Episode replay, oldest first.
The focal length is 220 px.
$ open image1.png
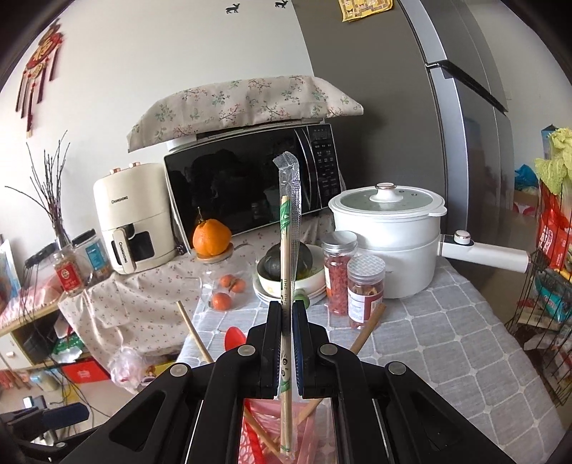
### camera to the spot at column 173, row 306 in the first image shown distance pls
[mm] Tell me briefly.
559 mm, roughly.

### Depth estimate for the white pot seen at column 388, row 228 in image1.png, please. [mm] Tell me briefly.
Approximately 314 mm.

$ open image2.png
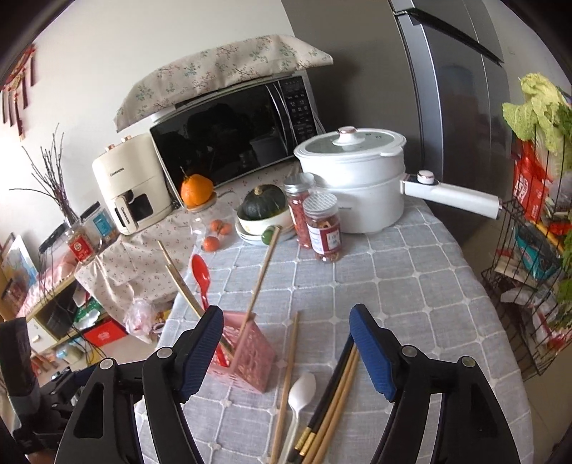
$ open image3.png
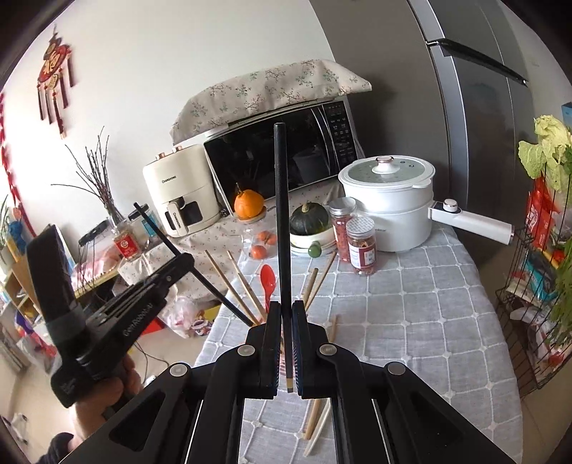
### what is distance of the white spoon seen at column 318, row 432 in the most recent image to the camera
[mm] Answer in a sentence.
I'd say 228 mm.

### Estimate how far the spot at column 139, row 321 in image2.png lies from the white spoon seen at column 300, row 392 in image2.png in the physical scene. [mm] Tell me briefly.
Roughly 602 mm in a straight line.

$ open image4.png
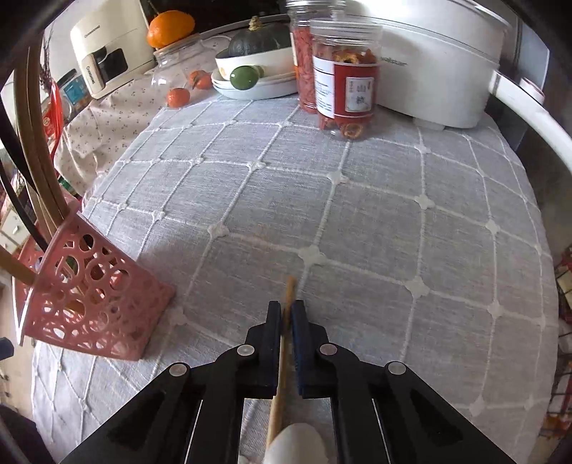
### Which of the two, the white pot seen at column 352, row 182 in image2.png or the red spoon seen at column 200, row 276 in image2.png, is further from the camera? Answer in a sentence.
The white pot is the farther one.

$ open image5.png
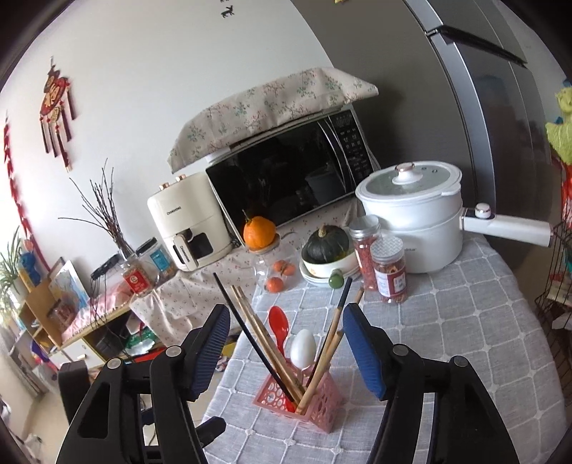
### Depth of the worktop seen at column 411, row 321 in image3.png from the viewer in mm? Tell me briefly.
329 mm from the camera.

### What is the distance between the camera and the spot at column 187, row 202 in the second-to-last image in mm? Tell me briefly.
Depth: 175 mm.

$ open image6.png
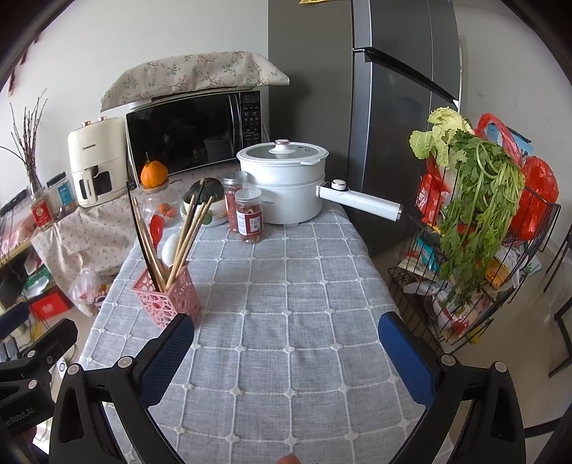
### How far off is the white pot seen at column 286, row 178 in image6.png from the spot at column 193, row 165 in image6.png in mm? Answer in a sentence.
My estimate is 367 mm.

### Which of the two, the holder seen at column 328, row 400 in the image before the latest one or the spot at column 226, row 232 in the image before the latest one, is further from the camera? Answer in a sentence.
It's the spot at column 226, row 232 in the image before the latest one.

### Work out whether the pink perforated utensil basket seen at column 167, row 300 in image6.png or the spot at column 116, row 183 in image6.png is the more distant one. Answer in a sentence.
The more distant is the spot at column 116, row 183 in image6.png.

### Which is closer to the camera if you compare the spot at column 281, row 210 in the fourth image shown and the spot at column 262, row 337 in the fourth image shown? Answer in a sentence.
The closer one is the spot at column 262, row 337 in the fourth image shown.

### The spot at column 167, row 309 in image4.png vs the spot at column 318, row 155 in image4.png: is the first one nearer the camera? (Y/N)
Y

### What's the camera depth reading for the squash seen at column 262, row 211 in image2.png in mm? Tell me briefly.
About 461 mm.

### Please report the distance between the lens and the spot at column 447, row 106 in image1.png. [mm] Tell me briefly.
About 334 mm from the camera.

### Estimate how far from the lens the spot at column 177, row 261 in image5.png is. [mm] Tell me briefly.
About 686 mm from the camera.

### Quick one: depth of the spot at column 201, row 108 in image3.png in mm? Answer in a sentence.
It's about 459 mm away.

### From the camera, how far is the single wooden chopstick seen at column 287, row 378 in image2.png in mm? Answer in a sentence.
The single wooden chopstick seen at column 287, row 378 in image2.png sits about 253 mm away.

